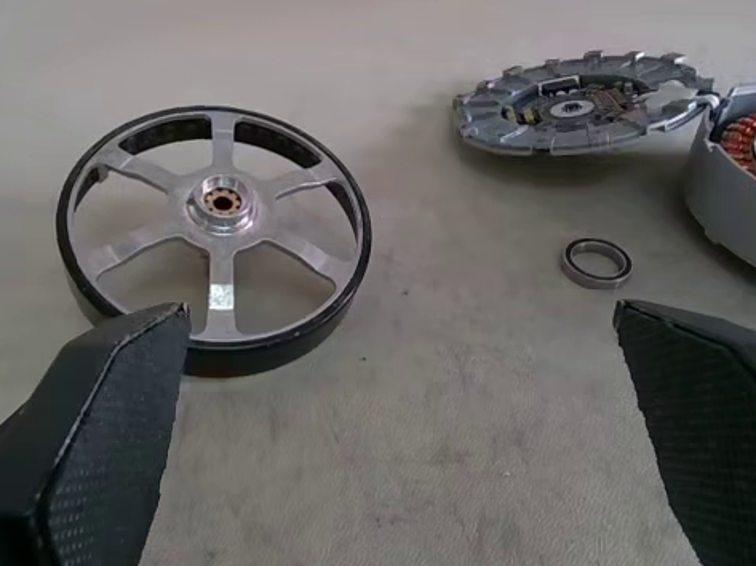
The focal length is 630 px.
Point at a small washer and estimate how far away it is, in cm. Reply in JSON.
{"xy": [590, 243], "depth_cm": 18.9}
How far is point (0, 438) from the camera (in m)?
0.064
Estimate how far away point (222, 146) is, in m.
0.168
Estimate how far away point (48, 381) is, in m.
0.071
